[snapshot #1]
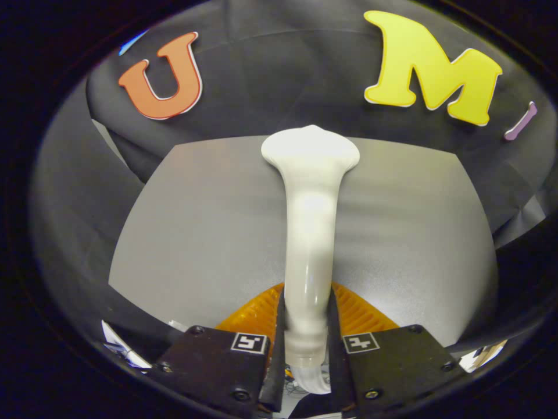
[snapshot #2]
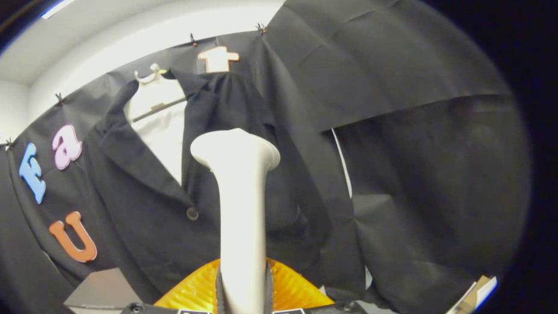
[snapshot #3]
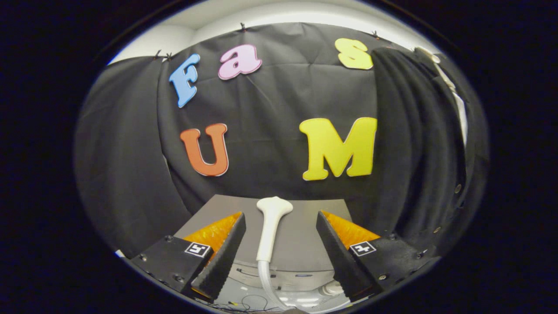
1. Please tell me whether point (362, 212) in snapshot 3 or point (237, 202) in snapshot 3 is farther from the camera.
point (362, 212) in snapshot 3
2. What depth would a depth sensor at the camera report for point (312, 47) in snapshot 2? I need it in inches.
roughly 28.1 inches
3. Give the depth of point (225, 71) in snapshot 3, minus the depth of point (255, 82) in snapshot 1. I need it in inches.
6.4 inches
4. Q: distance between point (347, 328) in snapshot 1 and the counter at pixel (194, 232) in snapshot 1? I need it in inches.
roughly 7.0 inches
